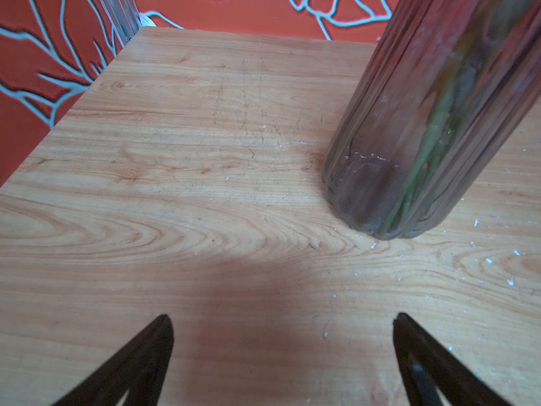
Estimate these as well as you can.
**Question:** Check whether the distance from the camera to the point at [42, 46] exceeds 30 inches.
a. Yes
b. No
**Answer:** b

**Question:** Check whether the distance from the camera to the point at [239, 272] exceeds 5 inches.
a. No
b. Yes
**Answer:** b

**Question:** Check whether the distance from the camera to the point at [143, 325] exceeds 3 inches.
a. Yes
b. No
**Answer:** a

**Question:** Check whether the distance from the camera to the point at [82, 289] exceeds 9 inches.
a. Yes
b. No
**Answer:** b

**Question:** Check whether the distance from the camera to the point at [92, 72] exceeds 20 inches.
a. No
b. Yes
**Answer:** a

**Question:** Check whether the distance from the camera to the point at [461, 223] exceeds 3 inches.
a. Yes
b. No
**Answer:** a

